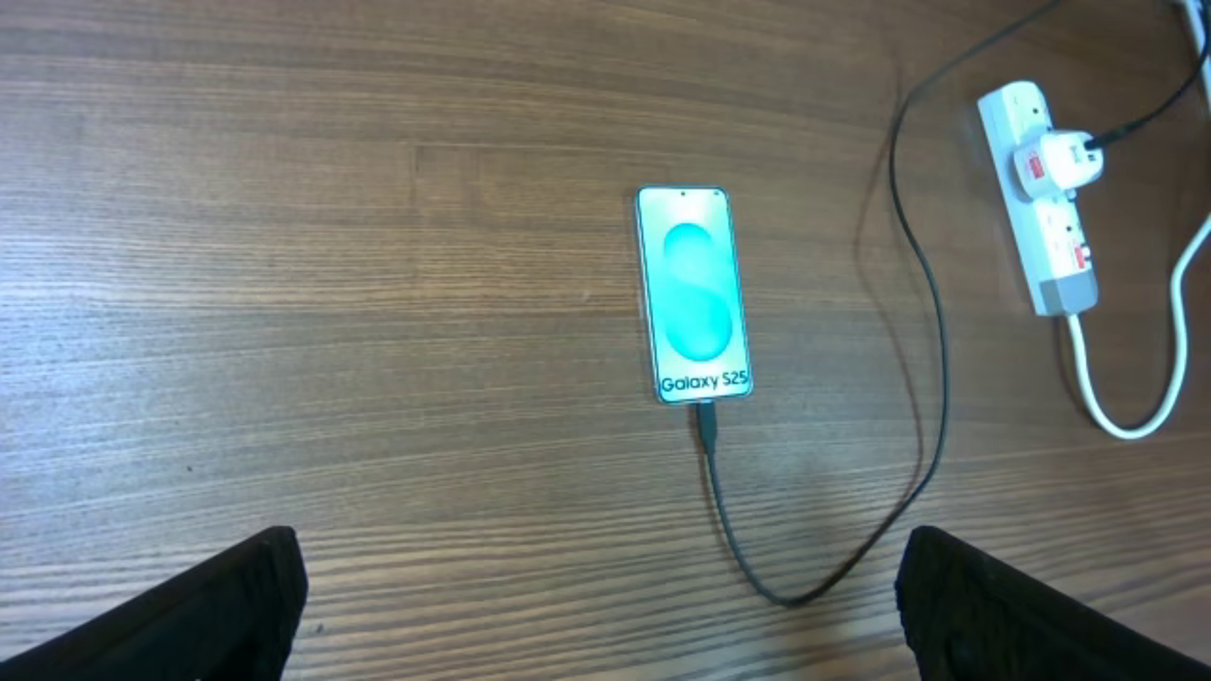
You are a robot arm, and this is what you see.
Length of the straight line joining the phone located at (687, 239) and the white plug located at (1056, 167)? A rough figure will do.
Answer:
32 centimeters.
